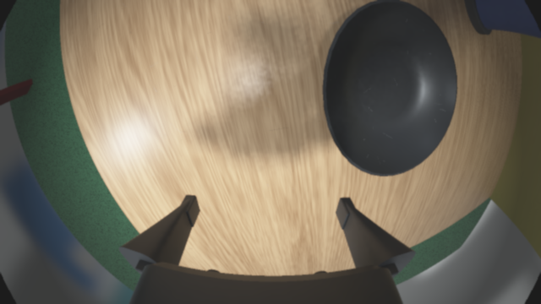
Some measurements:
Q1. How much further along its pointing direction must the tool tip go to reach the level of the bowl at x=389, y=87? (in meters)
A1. Around 0.100 meters forward.

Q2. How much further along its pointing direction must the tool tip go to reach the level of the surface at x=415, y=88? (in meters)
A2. Around 0.100 meters forward.

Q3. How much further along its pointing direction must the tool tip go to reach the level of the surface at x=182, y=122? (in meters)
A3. Around 0.099 meters forward.

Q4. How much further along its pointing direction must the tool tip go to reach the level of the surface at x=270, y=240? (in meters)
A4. Around 0.103 meters forward.

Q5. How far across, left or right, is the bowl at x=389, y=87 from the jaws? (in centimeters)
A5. 13.6 centimeters right.

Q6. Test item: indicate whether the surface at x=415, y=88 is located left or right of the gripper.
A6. right

